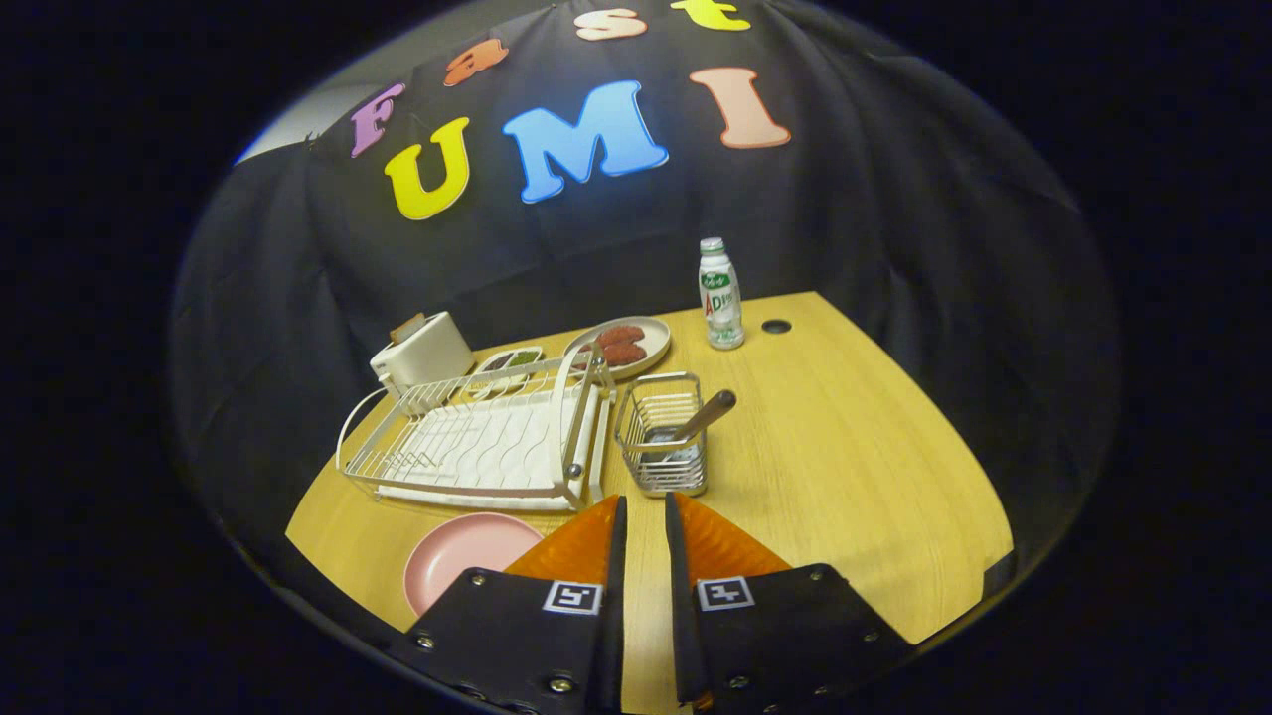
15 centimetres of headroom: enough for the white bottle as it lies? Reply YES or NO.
NO
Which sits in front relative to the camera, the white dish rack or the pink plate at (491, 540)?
the pink plate
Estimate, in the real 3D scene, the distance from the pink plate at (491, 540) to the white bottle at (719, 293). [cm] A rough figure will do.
48 centimetres
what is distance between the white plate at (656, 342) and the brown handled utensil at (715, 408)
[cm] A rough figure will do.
41 centimetres
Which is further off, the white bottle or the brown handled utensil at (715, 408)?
the white bottle
